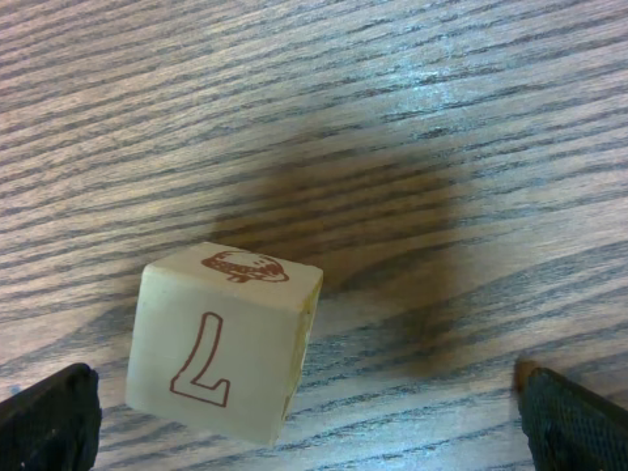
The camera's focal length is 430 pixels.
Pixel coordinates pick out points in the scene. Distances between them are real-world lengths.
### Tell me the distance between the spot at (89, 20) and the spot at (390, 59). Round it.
7 cm

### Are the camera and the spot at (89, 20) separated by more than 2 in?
yes

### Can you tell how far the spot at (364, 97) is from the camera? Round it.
10 cm

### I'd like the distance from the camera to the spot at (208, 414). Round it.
8 cm

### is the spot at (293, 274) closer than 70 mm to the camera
no

